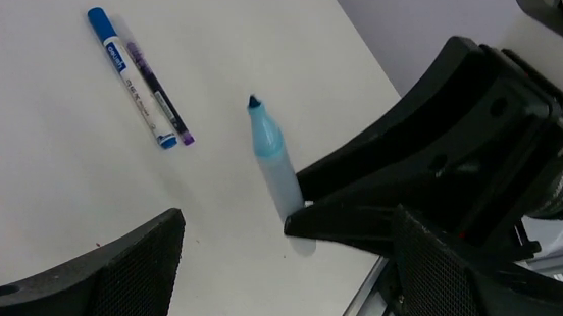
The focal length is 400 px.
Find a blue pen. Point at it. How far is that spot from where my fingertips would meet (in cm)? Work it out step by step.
Where the fingertips would meet: pixel (284, 216), depth ≈ 14.9 cm
Blue pen: pixel (146, 103), depth ≈ 35.8 cm
Ahead = object depth − fingertip depth = 35.8 − 14.9 = 20.9 cm
Right of the fingertips ≈ -12.7 cm
Down from the fingertips ≈ -7.5 cm
Distance = √(ahead² + right² + down²) = √(20.9² + (-12.7)² + (-7.5)²) = 25.6 cm
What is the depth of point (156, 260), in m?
0.116
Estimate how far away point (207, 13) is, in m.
0.470
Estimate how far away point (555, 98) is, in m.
0.162
